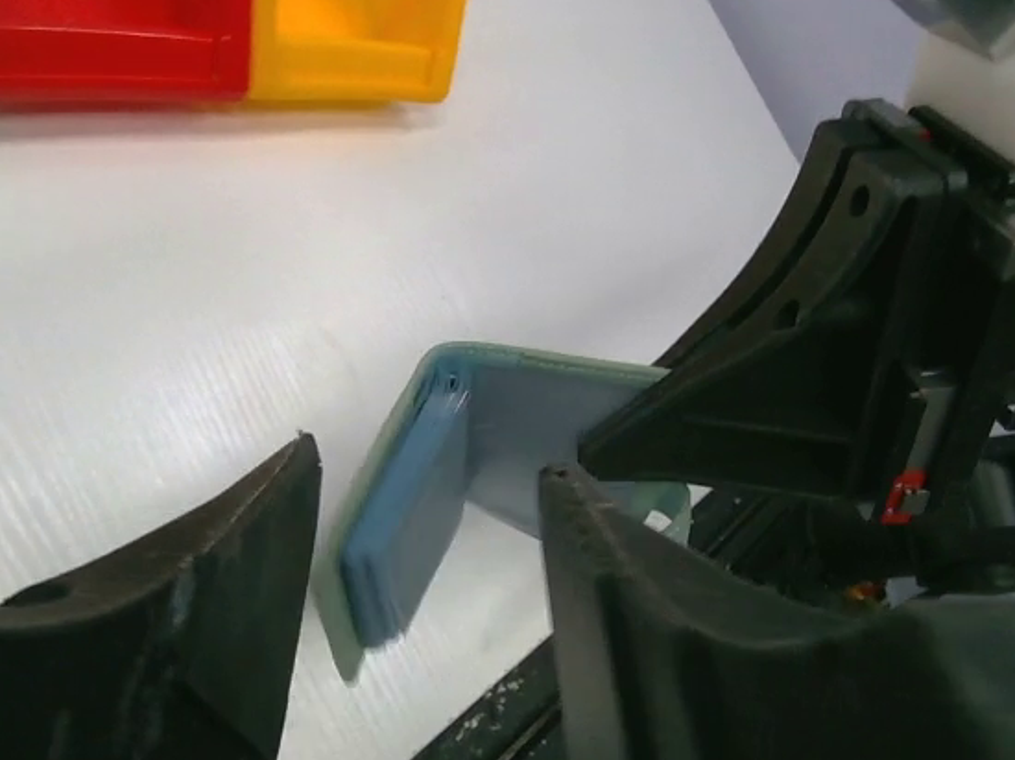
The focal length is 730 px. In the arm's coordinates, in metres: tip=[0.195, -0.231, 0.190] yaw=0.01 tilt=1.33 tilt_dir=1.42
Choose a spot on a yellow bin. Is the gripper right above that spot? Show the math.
Yellow bin: pixel (323, 45)
Going straight down, the gripper lands at: (339, 520)
Offset right in the picture ≈ 0.007 m (measured in the arm's xy plane; from this camera angle, the point appears left of the landing spot)
Offset up in the picture ≈ 0.244 m
Picture right, in the arm's axes = (cos(yaw), sin(yaw)) = (cos(0.01), sin(0.01)) = (1.000, 0.010)
Picture up, in the arm's axes = (-sin(yaw), cos(yaw)) = (-0.010, 1.000)
Move = offset right × picture right + offset up × picture up = 0.007 × (1.000, 0.010) + 0.244 × (-0.010, 1.000) = (0.005, 0.244) m
New position = tip + move = (0.195, -0.231) + (0.005, 0.244) = (0.200, 0.013) m
Distance to move = √(0.005² + 0.244²) = 0.244 m
Lined up (within 0.02 m)? 0.244 ≥ 0.02, so no
